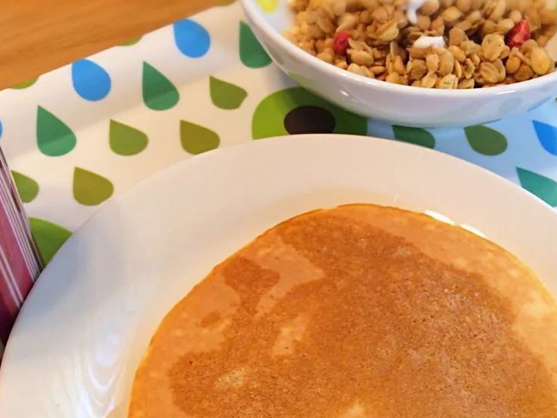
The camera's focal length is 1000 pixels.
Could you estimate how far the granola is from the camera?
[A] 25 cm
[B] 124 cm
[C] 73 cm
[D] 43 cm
D
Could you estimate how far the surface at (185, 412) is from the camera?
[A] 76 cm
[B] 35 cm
B
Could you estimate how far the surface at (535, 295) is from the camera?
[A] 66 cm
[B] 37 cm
B
